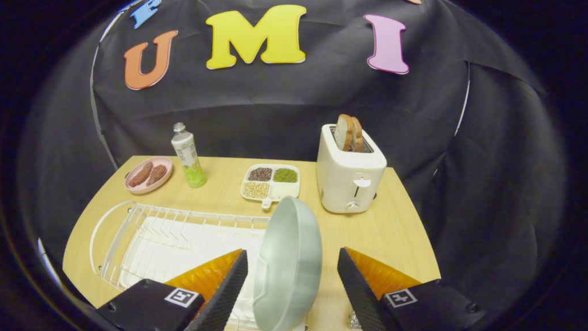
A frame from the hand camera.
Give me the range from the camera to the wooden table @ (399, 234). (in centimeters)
38.0 cm
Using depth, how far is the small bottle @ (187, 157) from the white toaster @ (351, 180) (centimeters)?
42.3 cm
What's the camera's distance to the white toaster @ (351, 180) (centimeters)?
37.8 cm
